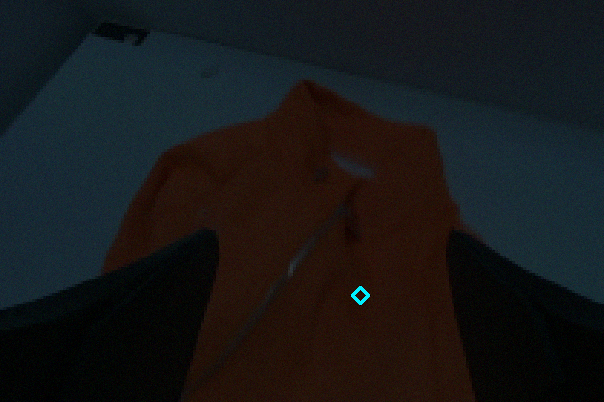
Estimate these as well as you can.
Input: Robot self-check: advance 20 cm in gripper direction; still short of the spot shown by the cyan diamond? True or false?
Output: False.
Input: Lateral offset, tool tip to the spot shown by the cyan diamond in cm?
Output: 1.6 cm to the right.
